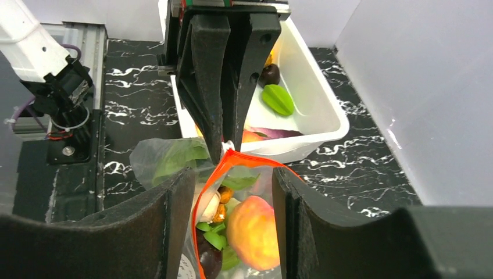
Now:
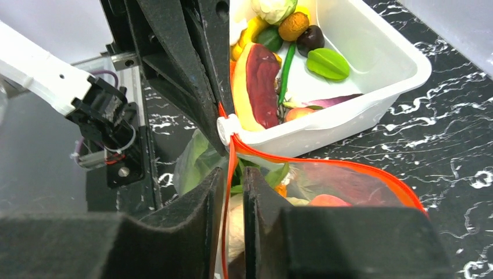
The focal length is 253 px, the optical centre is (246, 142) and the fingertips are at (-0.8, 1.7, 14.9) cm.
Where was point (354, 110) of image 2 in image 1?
[291, 146]
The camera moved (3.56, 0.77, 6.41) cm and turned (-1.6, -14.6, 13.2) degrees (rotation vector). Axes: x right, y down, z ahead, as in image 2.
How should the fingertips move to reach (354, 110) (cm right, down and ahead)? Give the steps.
In image 1: (291, 146)
Lens distortion: small
Without the rotation = (291, 146) rotated by (1.6, 14.6, -13.2) degrees = (361, 120)
Disparity in y = 120 - 110 = 10 px
Pixels from centre = 120 - 142 = -22 px
Depth = (focal length * move down - pixels from centre * move ahead) / disparity = (253 * 0.77 - (-22) * 6.41) / 10 = (194.81 - (-141.02)) / 10 = 335.83 / 10 = 33.6 cm
Right of the camera = (x - centre x) * depth / focal length = (354 - 246) * 33.6 / 253 = 14.3 cm
Down from the camera = (y - centre y) * depth / focal length = (110 - 142) * 33.6 / 253 = -4.2 cm
Offset = (right, down, depth) - fingertips = (14.3, -4.2, 33.6) - (-0.8, 1.7, 14.9) = (15.1, -5.9, 18.7) cm
Between the fingers? no
